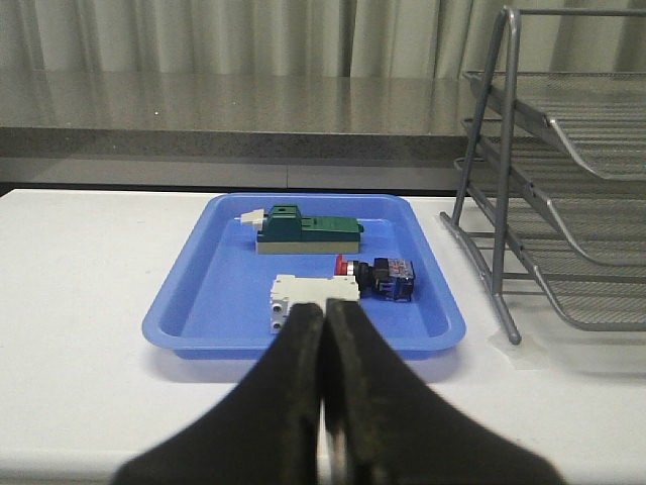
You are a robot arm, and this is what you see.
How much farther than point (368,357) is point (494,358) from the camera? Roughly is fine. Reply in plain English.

Relative to the camera, point (494,358) is deeper than point (368,357) by 32 cm.

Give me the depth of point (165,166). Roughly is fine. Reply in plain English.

The z-distance from the camera to point (165,166) is 72 cm.

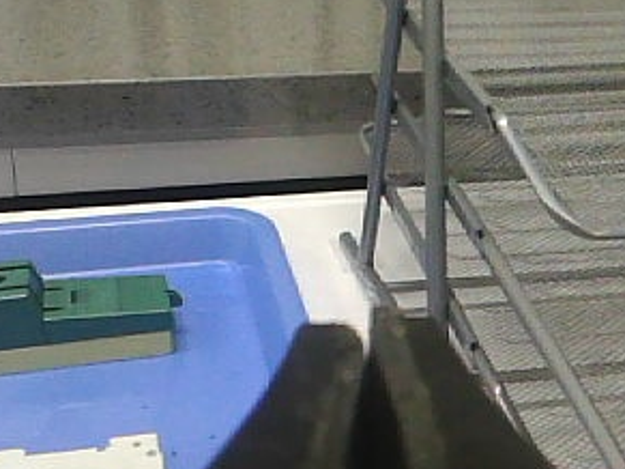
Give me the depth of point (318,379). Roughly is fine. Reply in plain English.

The z-distance from the camera to point (318,379) is 10 cm.

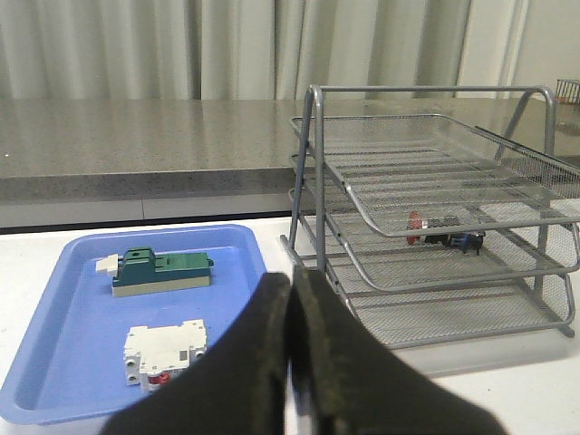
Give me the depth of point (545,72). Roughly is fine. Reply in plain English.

The z-distance from the camera to point (545,72) is 137 cm.

